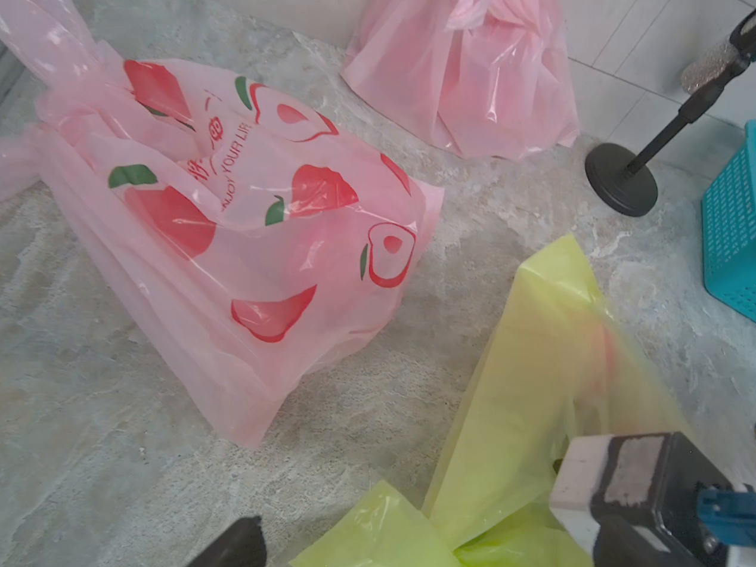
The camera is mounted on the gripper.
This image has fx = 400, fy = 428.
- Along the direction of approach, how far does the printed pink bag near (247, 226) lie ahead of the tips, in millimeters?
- Only counting the approach direction, the printed pink bag near (247, 226) is forward of the fingertip plane by 183 mm.
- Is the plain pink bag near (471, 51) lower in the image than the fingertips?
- No.
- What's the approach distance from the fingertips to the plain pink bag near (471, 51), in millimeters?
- The forward distance from the fingertips along the gripper's axis to the plain pink bag near (471, 51) is 364 mm.
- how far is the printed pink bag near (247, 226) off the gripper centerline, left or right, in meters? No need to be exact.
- To be in line with the printed pink bag near (247, 226), the fingertips should slide 0.12 m to the left.
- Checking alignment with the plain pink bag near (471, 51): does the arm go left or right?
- The plain pink bag near (471, 51) lies to the gripper's right.
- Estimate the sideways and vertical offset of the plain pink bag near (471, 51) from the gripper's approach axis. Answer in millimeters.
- In the tool frame, pointing the fingers straight at the plain pink bag near (471, 51) calls for a shift of 34 mm to the right and 113 mm up.
